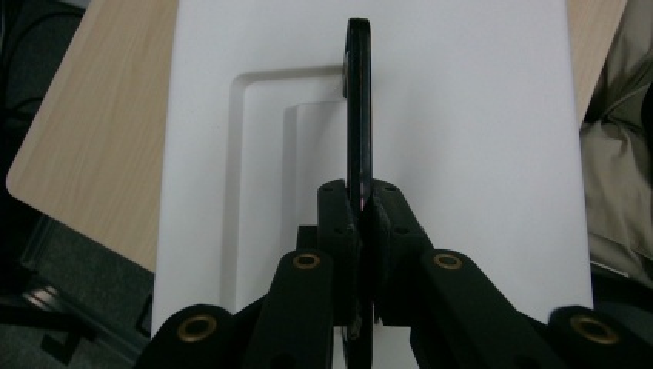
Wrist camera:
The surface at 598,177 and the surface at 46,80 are 1796 millimetres apart.
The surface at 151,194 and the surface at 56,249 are 1289 millimetres apart.
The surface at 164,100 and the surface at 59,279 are 1316 millimetres apart.
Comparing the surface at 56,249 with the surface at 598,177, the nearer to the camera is the surface at 598,177.
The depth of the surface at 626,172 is 362 millimetres.
